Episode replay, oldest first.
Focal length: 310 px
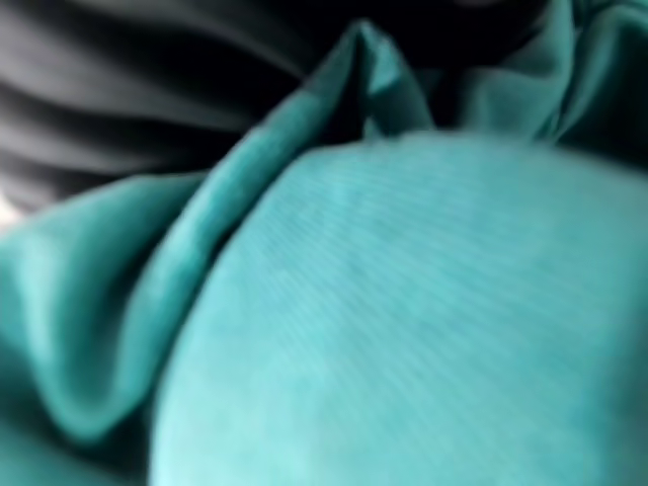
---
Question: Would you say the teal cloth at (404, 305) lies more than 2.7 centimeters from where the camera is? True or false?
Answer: true

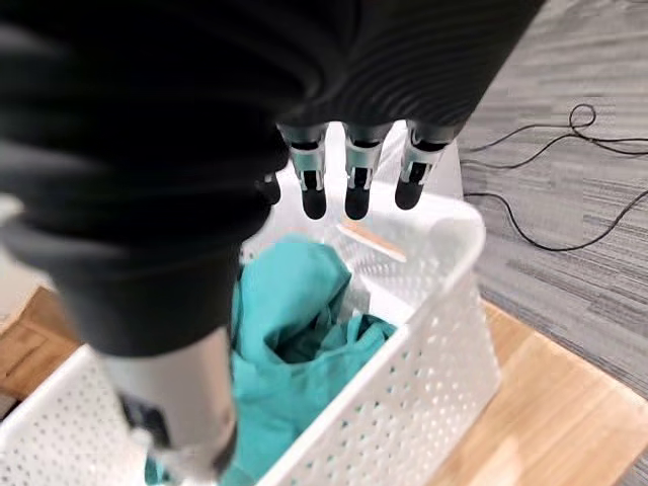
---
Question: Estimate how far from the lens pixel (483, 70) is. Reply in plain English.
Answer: The distance from the camera to pixel (483, 70) comes out to 7.4 centimeters.

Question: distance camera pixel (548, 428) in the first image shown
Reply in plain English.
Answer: The z-distance from the camera to pixel (548, 428) in the first image shown is 3.6 centimeters.

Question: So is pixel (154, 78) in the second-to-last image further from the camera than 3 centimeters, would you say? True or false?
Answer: true

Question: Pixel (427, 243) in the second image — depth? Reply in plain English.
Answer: The photo places pixel (427, 243) in the second image at a depth of 20.5 centimeters.

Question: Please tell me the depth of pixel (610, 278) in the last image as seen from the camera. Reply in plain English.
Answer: Pixel (610, 278) in the last image lies at roughly 75.0 centimeters from the camera.

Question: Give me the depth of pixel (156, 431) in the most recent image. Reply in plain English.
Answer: The z-distance from the camera to pixel (156, 431) in the most recent image is 7.1 centimeters.

